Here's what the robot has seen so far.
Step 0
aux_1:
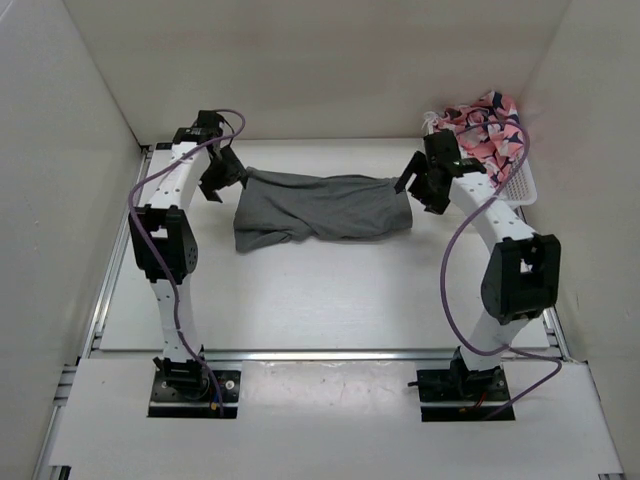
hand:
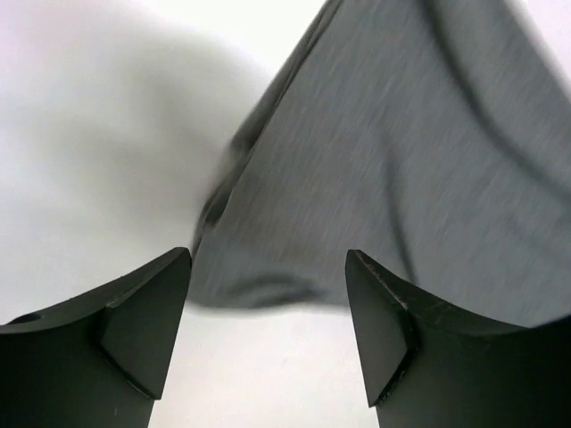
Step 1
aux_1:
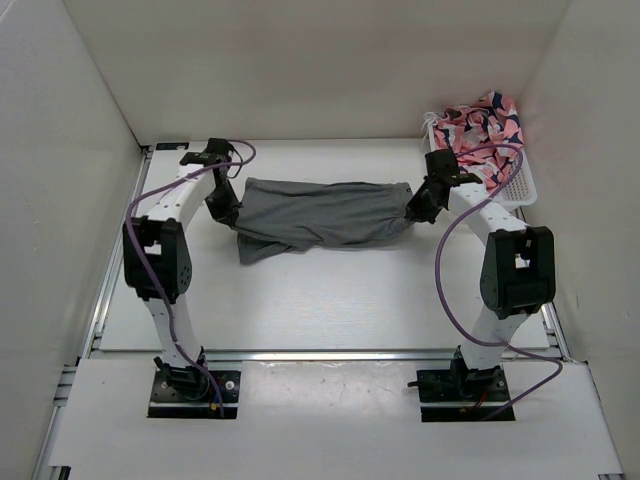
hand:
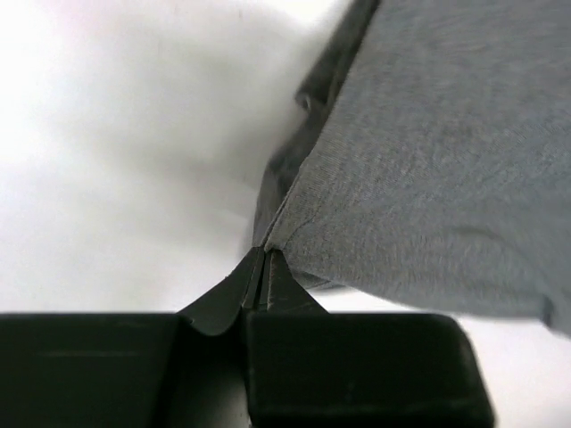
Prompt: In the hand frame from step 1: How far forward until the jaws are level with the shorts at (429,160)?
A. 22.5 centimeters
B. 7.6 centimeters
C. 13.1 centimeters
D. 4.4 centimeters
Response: B

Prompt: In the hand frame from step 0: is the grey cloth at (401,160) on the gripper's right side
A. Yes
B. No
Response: A

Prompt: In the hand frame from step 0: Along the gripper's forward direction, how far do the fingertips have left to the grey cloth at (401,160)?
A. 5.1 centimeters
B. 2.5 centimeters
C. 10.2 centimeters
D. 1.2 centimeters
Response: C

